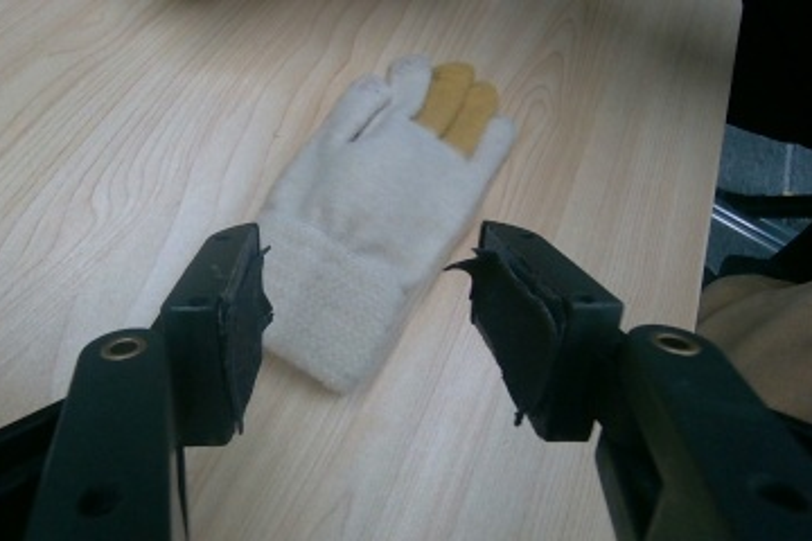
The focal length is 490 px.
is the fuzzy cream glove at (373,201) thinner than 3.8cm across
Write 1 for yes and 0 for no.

0

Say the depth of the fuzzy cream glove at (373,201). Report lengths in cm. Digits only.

23.8

